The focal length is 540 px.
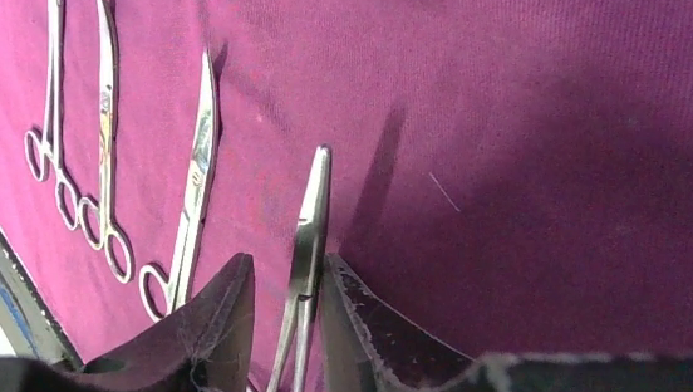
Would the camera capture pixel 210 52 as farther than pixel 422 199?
Yes

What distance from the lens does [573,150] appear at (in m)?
0.100

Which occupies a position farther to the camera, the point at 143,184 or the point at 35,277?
the point at 35,277

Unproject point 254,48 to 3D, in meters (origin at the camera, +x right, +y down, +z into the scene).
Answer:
(-0.026, -0.041, 0.148)

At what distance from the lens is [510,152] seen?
108mm

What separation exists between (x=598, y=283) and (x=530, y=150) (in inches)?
1.07

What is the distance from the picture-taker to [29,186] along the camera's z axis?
31.8 centimetres

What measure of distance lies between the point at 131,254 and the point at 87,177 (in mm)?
49

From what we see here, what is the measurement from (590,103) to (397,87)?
40 millimetres

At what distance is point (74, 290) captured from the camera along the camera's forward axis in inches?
12.10

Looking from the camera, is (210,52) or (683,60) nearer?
(683,60)

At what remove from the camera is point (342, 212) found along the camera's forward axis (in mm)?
143

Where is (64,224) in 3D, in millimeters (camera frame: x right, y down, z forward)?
(-161, 16, 293)

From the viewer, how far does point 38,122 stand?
0.279 metres

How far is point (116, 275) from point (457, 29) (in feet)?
0.693

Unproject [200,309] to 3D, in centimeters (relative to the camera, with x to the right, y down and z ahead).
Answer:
(-2.7, 2.1, 9.8)

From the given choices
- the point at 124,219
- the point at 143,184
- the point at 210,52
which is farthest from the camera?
the point at 124,219

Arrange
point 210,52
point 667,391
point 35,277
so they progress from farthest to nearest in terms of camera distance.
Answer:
point 35,277
point 210,52
point 667,391

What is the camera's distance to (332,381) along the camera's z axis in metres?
0.120

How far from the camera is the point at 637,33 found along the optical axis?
0.292 ft

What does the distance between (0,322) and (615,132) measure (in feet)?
1.790

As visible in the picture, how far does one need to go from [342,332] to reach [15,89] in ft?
0.920

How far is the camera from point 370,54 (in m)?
0.123
